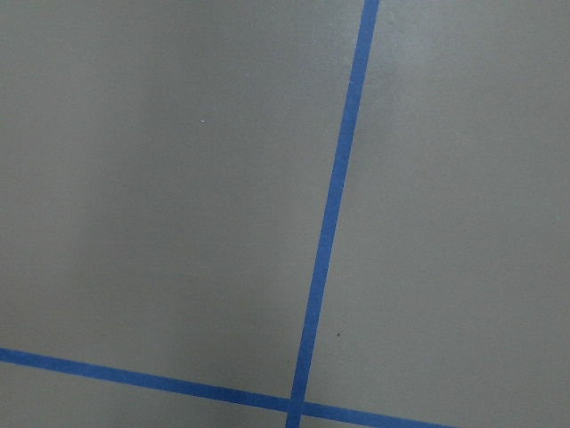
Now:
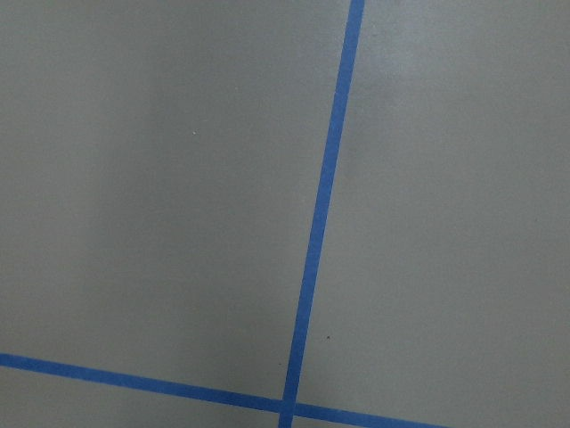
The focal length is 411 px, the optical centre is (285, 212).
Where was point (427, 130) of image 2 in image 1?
[443, 122]
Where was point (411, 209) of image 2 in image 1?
[425, 203]
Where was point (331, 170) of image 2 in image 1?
[344, 162]
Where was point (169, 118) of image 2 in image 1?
[176, 104]
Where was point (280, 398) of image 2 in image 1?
[288, 396]
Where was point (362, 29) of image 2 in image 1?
[379, 16]
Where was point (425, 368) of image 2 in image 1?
[437, 367]
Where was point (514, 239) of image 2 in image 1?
[531, 235]
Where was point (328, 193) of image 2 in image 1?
[340, 186]
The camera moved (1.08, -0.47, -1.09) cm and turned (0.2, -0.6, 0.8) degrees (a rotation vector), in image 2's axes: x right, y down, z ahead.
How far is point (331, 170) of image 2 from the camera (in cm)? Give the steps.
In image 1: (344, 162)
Lens distortion: small
Corrected for the turn = (344, 162) rotated by (-0.2, 0.6, -0.8) degrees = (348, 163)
Disparity in x = 348 - 331 = 17 px
Pixels from centre = 348 - 285 = 63 px
Depth = (focal length * move right - pixels from centre * move ahead) / disparity = (411 * 1.08 - 63 * (-1.09)) / 17 = (443.88 - (-68.67)) / 17 = 512.55 / 17 = 30.1 cm
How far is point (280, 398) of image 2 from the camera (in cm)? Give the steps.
In image 1: (288, 396)
Lens distortion: small
Corrected for the turn = (288, 396) rotated by (-0.2, 0.6, -0.8) degrees = (295, 398)
Disparity in x = 295 - 280 = 15 px
Pixels from centre = 295 - 285 = 10 px
Depth = (focal length * move right - pixels from centre * move ahead) / disparity = (411 * 1.08 - 10 * (-1.09)) / 15 = (443.88 - (-10.9)) / 15 = 454.78 / 15 = 30.3 cm
